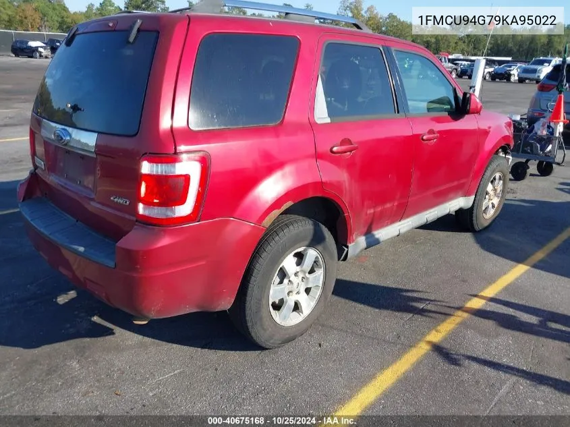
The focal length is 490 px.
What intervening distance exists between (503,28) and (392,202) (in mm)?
83637

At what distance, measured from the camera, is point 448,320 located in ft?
11.8

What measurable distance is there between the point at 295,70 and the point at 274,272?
1242mm

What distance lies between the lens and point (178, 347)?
10.5ft

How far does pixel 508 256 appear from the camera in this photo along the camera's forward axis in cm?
477

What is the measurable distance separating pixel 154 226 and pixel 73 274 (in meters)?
0.73

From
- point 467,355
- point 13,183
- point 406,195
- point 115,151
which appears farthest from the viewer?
point 13,183

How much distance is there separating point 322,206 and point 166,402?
63.1 inches

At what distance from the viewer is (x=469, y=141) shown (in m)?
4.59

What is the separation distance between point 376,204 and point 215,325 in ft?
4.81

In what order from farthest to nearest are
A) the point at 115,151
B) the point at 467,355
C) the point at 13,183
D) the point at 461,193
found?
1. the point at 13,183
2. the point at 461,193
3. the point at 467,355
4. the point at 115,151

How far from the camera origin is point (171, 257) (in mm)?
2500

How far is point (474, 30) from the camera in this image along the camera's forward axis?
72562 mm

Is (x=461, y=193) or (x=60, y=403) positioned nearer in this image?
(x=60, y=403)

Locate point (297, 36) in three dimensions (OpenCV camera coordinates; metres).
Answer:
(0.08, -1.11, 3.09)

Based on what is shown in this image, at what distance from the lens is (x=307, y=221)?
10.2ft

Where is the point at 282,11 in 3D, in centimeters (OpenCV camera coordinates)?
(-2, -142, 347)

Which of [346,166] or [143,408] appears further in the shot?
[346,166]

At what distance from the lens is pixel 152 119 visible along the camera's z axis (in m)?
2.46

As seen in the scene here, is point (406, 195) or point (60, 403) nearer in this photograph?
point (60, 403)

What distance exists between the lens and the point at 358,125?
135 inches

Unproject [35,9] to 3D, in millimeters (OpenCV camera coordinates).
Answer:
(-39028, -31856, 77250)

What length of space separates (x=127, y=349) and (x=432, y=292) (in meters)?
2.38
